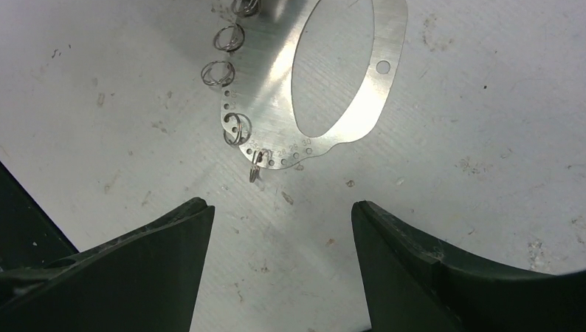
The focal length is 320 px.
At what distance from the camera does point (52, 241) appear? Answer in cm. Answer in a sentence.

The camera sees point (52, 241) at a depth of 26.8cm.

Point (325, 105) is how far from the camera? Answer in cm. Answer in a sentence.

In this image, the depth of point (325, 105) is roughly 22.3cm.

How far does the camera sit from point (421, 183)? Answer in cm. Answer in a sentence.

The distance between the camera and point (421, 183) comes out to 21.1cm.

